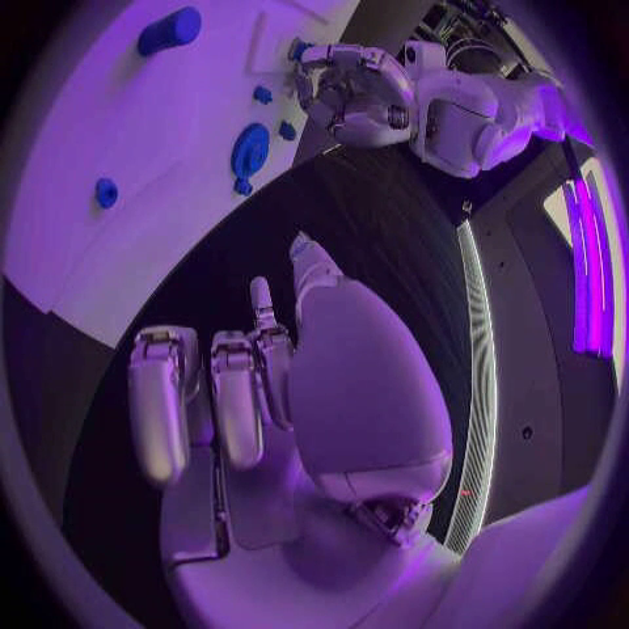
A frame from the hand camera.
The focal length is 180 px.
* **camera proximity the spot at pixel 229,140 vs the spot at pixel 174,163:** The spot at pixel 174,163.
* **the spot at pixel 177,249–the spot at pixel 279,131 distance:** 19.6cm.
* **farther item, the spot at pixel 279,131 vs the spot at pixel 229,161:** The spot at pixel 279,131.
* **the spot at pixel 177,249 compared to the spot at pixel 285,148, nearer:** The spot at pixel 177,249.
* **range to the spot at pixel 244,160:** 17.4cm.
